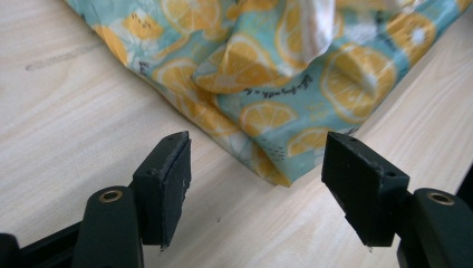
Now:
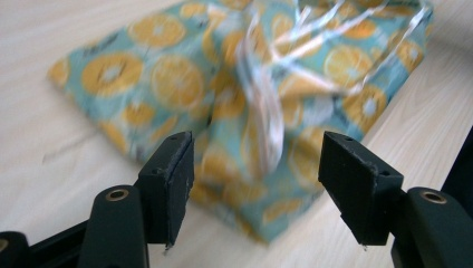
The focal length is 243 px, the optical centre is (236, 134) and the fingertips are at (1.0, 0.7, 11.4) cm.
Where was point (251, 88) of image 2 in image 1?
out of view
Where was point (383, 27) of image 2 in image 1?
out of view
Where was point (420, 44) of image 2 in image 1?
out of view
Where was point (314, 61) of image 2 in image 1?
out of view
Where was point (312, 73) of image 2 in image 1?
out of view
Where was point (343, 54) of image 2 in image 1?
out of view
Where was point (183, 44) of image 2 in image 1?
out of view
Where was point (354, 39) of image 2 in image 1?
out of view
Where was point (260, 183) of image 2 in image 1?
[287, 106]
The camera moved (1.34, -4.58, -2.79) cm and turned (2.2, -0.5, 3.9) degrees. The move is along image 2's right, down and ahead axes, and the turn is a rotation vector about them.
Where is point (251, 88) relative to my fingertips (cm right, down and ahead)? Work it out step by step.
Match in image 1: out of view, so can't triangulate
Depth by eye ≈ 15.5 cm
Right of the camera = (x - centre x) * depth / focal length = (251 - 236) * 15.5 / 243 = 1.0 cm
Down from the camera = (y - centre y) * depth / focal length = (88 - 134) * 15.5 / 243 = -2.9 cm
From the fingertips = (right, down, depth) - fingertips = (1.0, -2.9, 15.5) - (1.0, 0.7, 11.4) = (0.0, -3.6, 4.1) cm
Would closing now pinch that exact spot? no
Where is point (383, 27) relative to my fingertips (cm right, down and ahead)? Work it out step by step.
Match in image 1: out of view, so can't triangulate
Depth by eye ≈ 23.2 cm
Right of the camera = (x - centre x) * depth / focal length = (383 - 236) * 23.2 / 243 = 14.0 cm
Down from the camera = (y - centre y) * depth / focal length = (27 - 134) * 23.2 / 243 = -10.2 cm
From the fingertips = (right, down, depth) - fingertips = (14.0, -10.2, 23.2) - (1.0, 0.7, 11.4) = (13.0, -10.9, 11.8) cm
Would closing now pinch that exact spot? no
